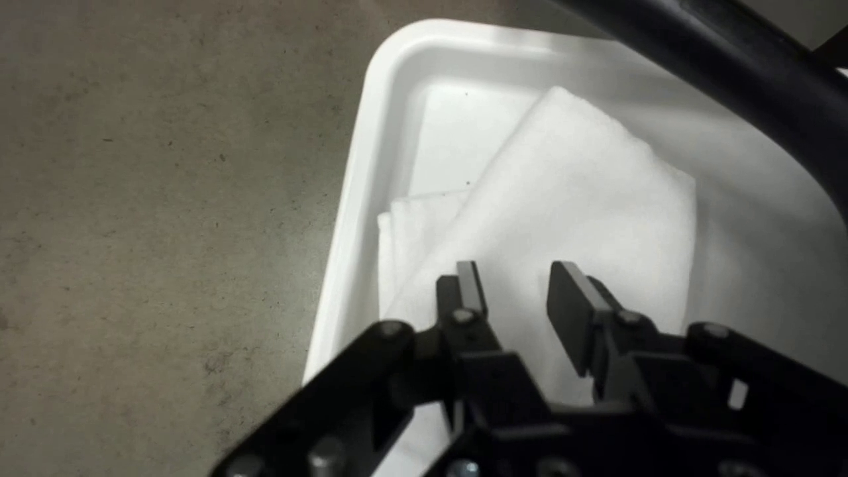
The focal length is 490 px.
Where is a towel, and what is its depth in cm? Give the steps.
Location: (578, 199)
Edge pixels: (451, 192), (684, 309)
Apparent size = √((684 - 451)² + (309 - 192)²) = 261 px
Physical size ≈ 9.6 cm
Distance = focal length × physical size / apparent size = 490 × 9.6 / 261 = 18.0 cm
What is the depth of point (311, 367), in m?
0.203
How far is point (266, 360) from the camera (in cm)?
99.3
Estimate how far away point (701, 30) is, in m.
0.146
